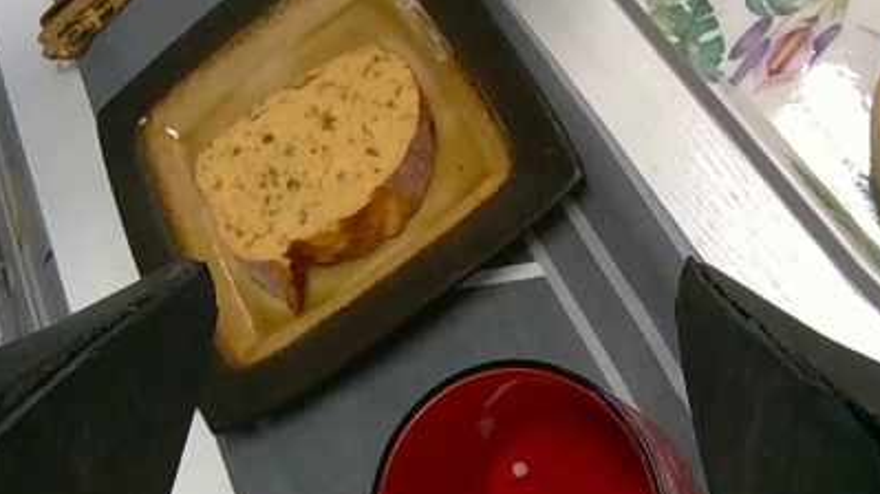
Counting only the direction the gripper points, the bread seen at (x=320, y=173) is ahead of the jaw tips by 16cm.
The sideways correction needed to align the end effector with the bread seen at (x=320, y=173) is 6cm left.
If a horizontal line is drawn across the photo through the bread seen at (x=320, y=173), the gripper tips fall below it.
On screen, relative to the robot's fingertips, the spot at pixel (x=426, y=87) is higher.
